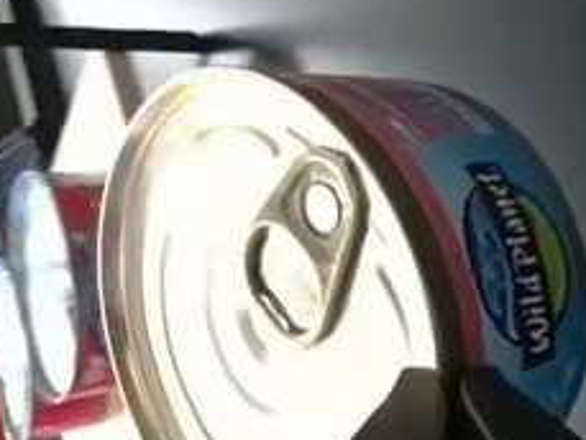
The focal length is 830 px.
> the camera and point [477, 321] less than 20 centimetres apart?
yep
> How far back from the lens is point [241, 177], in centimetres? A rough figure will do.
Point [241, 177] sits about 14 centimetres away.
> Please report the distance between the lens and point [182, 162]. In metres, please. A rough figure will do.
Depth: 0.15 metres.
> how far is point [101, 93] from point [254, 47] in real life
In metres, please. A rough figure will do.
It's about 0.07 metres.
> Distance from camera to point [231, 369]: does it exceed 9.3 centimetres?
yep
